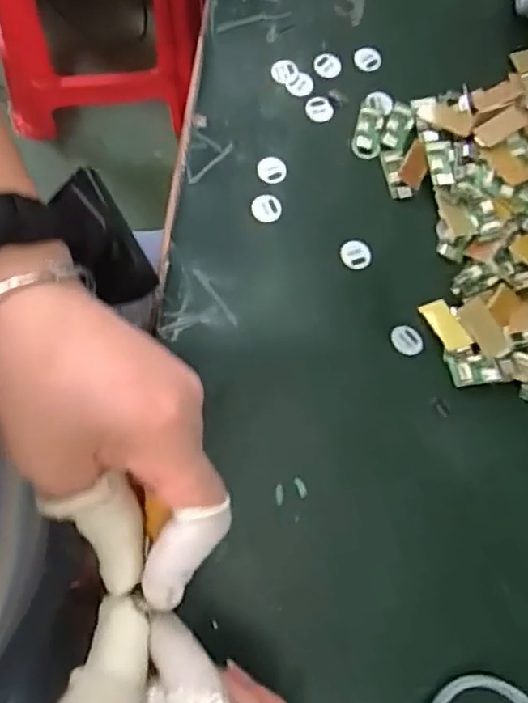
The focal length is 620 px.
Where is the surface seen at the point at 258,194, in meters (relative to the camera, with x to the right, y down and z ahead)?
(-0.003, -0.094, 0.359)

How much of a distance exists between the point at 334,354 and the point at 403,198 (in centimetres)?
10.5

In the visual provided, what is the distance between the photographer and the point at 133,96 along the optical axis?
100.7 centimetres

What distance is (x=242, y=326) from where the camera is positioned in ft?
1.149

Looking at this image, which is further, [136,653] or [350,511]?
[350,511]

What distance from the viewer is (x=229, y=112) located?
0.364 m

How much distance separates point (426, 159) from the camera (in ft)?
1.234

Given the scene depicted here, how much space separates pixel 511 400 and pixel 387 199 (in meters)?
0.132

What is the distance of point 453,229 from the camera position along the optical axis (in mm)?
372

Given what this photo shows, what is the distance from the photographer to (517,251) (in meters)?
0.372

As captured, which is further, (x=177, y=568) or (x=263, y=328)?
(x=263, y=328)

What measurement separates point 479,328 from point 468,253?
0.157 feet

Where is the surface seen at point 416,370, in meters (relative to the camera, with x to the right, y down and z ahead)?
(0.082, 0.008, 0.356)

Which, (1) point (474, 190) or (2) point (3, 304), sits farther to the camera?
(1) point (474, 190)

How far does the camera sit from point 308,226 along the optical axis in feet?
1.181

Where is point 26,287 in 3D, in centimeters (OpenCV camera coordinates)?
(-9.3, -2.5, 23.3)

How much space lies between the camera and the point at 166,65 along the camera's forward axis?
0.978 meters

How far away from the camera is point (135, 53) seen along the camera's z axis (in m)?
1.118

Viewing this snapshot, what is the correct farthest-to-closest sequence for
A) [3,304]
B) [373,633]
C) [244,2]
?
[244,2]
[373,633]
[3,304]

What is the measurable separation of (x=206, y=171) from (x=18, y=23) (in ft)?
2.381

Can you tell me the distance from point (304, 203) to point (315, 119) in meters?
0.061

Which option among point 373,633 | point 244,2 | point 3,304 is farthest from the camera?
point 244,2

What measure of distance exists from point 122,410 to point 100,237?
92 millimetres
